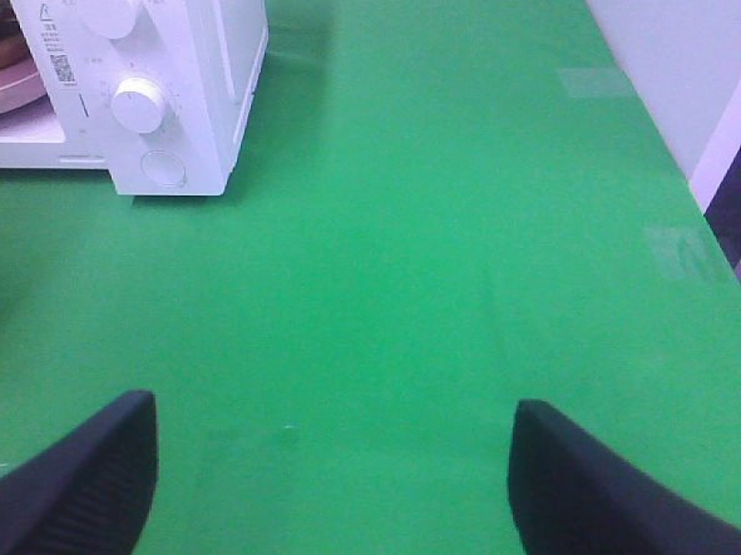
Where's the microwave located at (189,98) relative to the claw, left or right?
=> Left
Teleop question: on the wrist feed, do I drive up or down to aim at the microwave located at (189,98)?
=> Up
